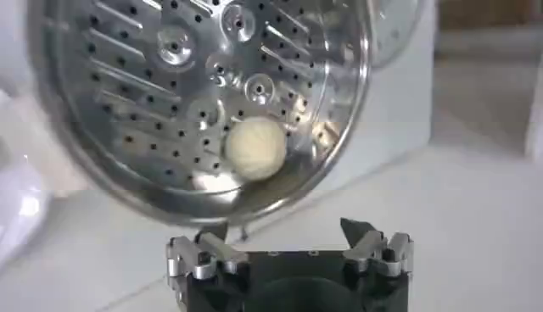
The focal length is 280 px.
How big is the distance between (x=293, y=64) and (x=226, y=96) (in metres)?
0.093

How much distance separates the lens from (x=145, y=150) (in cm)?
29.1

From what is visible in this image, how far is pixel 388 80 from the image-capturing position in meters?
0.630

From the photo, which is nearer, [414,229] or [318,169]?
[318,169]

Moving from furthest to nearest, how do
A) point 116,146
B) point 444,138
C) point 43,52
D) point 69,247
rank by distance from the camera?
point 444,138 → point 69,247 → point 116,146 → point 43,52

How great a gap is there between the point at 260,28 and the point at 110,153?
0.671 feet

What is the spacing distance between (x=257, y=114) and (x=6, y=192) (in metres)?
0.339

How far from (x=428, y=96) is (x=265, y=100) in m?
0.555

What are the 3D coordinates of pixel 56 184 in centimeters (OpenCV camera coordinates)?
(-17.7, 1.9, 22.6)

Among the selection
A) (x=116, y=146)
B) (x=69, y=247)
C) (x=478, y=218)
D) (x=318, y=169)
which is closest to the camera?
(x=116, y=146)

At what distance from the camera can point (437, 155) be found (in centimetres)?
72.1

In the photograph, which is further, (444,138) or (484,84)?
(484,84)

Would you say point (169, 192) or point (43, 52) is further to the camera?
point (169, 192)

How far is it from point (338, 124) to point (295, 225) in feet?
1.017

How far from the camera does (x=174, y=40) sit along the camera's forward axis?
273 mm

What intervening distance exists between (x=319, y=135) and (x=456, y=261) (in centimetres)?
31.4

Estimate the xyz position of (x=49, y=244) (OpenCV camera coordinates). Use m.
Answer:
(-0.332, 0.122, 0.410)

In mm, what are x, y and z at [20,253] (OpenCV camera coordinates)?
(-358, 130, 393)

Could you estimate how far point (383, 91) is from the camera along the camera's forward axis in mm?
634

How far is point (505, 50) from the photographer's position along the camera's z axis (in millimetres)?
1202

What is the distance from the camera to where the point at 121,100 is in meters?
0.267

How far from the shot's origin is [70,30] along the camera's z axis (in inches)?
9.03

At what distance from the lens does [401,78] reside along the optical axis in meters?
0.646
